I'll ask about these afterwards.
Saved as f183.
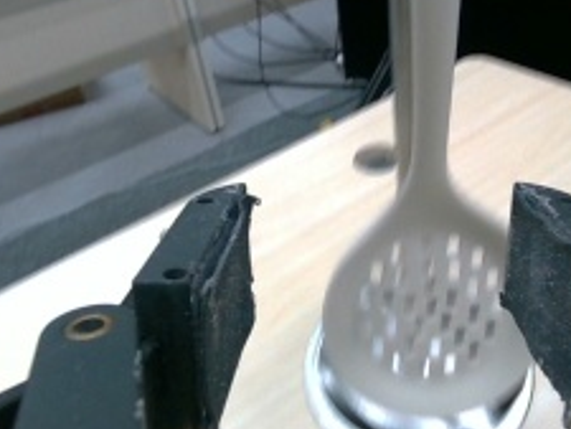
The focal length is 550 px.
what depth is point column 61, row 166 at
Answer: That's 5.2 ft.
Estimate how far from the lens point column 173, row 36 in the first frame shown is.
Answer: Roughly 4.6 ft.
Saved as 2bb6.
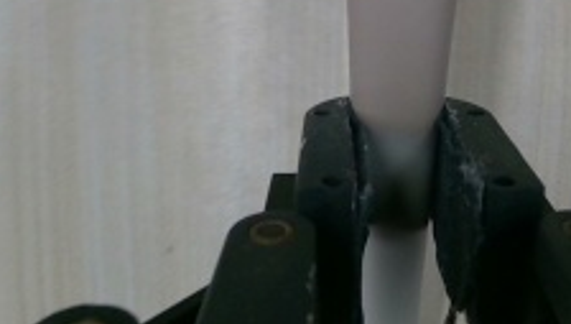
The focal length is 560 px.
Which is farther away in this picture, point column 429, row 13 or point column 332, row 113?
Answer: Probably point column 332, row 113.
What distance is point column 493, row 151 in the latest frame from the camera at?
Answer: About 0.3 ft.
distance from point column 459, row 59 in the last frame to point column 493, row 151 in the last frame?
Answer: Roughly 0.2 ft in a straight line.
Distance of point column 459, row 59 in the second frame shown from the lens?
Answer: Looks like 0.4 ft.
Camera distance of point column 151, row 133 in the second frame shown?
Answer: I'd say 0.5 ft.
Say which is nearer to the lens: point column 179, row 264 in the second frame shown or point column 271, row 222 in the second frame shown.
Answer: point column 271, row 222 in the second frame shown
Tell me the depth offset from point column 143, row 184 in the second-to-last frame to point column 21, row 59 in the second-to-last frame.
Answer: About -0.8 ft.
